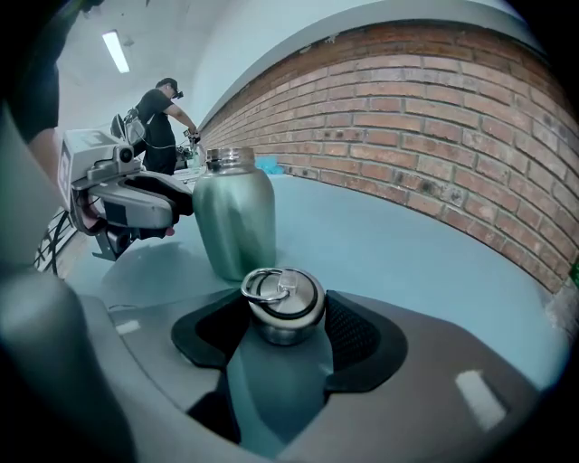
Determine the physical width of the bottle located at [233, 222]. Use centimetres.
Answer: 6.4 cm.
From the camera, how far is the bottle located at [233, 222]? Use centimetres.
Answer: 9.5 cm.
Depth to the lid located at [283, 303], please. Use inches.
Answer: 2.8 in.
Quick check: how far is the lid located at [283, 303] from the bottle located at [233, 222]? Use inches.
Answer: 2.5 in.
